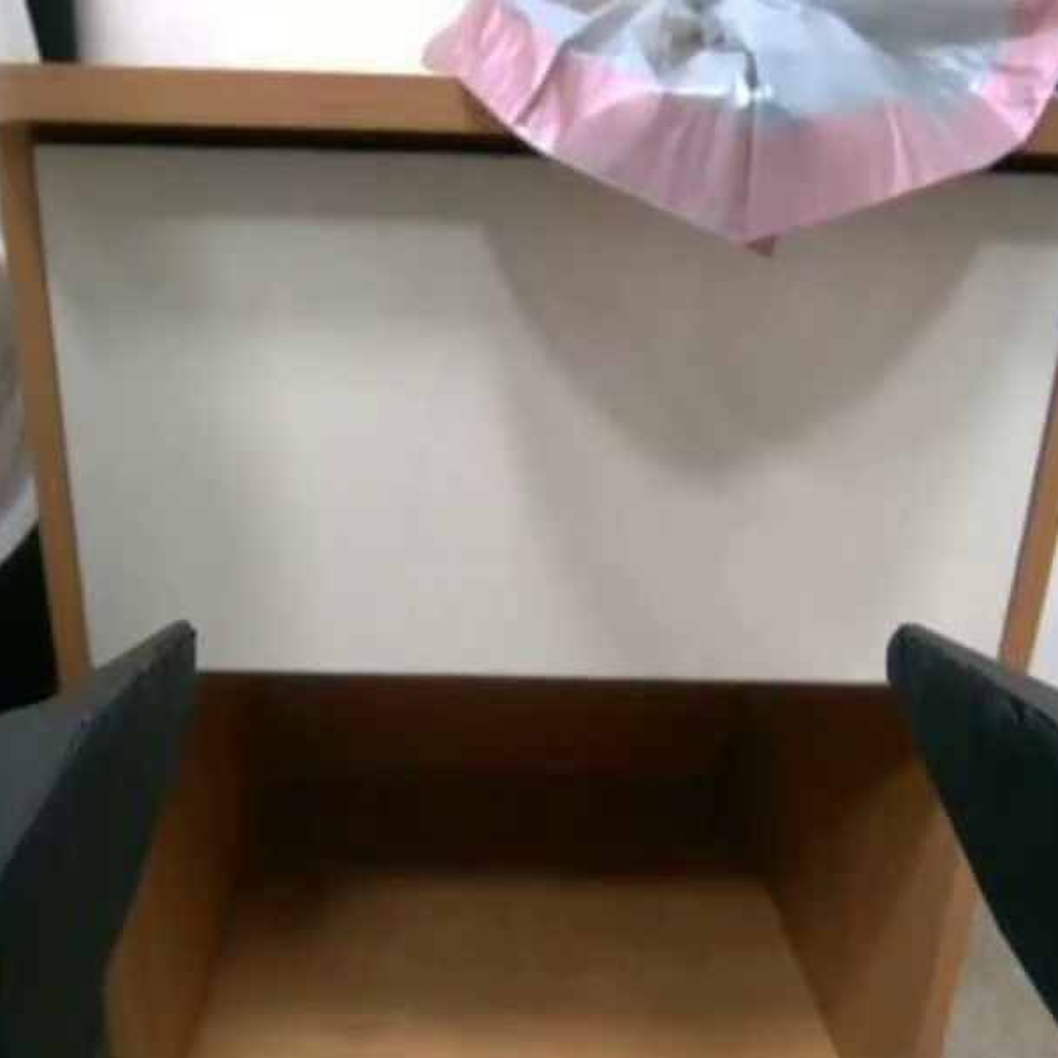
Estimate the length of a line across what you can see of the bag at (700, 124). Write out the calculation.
True size ≈ 15.7 cm
Opposite edges: (502, 124), (1035, 124)
Apparent size = 1035 - 502 = 533 px
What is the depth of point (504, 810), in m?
0.669
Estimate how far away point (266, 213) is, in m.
0.295
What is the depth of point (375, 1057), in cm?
49.2
